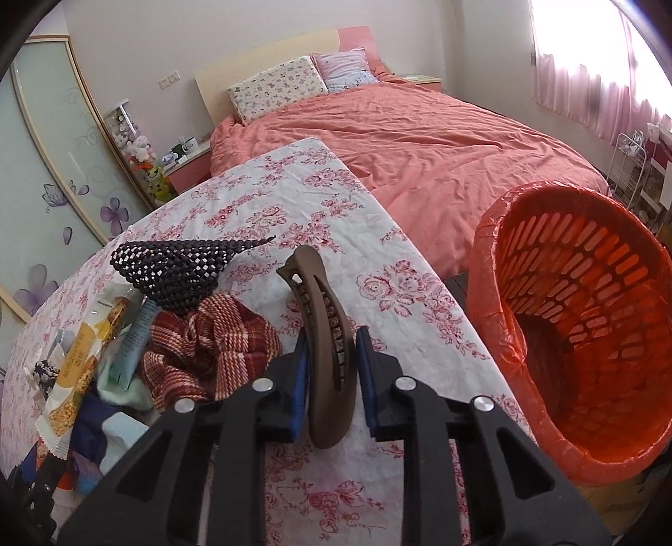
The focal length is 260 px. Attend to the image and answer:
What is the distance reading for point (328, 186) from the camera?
227 millimetres

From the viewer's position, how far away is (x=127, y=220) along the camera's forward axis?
1.48 meters

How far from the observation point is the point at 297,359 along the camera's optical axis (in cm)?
9.4

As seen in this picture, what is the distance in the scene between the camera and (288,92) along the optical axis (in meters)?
1.48

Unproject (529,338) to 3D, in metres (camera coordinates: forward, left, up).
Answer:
(0.305, -0.301, -0.100)

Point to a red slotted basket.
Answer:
[588,328]

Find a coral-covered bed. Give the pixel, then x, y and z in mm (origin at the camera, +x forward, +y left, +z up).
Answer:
(420, 146), at (782, -296, 441)

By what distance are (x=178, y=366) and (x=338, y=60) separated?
2.20 metres

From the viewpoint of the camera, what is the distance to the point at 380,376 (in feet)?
0.27

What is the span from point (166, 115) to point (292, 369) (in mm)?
2306

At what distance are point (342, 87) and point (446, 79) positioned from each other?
148.3 centimetres

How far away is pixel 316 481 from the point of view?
8.6cm

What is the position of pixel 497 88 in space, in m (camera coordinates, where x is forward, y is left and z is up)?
(1.692, -1.644, 1.875)

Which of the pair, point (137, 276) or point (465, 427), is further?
point (137, 276)

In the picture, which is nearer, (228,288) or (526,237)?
(228,288)

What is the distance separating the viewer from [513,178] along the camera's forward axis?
21.29 inches

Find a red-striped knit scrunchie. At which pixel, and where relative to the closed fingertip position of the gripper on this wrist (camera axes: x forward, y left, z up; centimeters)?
(209, 349), offset (-1.2, 6.5, -0.2)

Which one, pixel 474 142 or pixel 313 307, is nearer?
pixel 313 307

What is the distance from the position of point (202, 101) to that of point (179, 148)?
0.43m

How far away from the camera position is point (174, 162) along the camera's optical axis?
1502 mm
